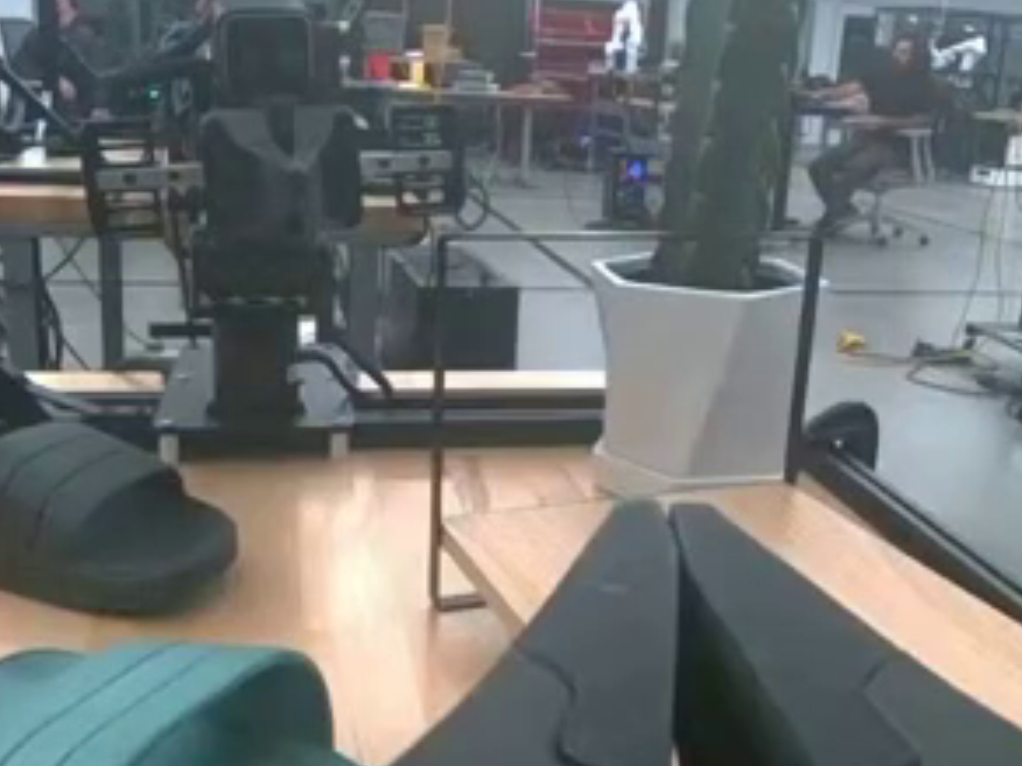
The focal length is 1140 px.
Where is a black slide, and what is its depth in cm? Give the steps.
Location: (54, 515)
Endpoints: (8, 590), (54, 422)
Apparent size = sqrt((54 - 8)^2 + (590 - 422)^2) = 174 px
Physical size ≈ 8.7 cm
Depth = focal length * physical size / apparent size = 1140 * 8.7 / 174 = 57.0 cm
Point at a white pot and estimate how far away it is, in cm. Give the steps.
Location: (701, 344)
Endpoints: (607, 376), (792, 376)
Apparent size = 792 - 607 = 185 px
Physical size ≈ 11.1 cm
Depth = focal length * physical size / apparent size = 1140 * 11.1 / 185 = 68.4 cm
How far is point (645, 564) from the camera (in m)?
0.093
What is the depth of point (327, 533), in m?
0.635
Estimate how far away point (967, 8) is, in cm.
501.9
